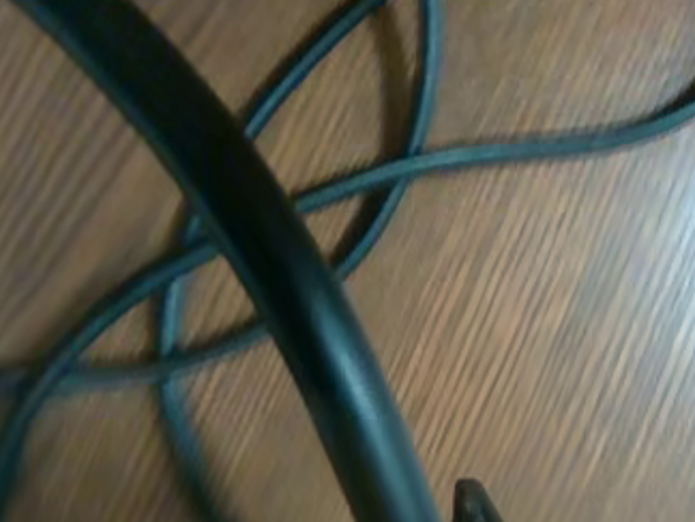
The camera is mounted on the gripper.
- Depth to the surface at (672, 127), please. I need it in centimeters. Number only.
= 16.0
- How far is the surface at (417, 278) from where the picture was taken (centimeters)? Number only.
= 16.5
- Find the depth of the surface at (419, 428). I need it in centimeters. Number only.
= 16.2
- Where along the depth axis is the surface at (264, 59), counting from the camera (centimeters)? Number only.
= 17.3
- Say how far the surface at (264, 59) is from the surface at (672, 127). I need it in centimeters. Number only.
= 10.1
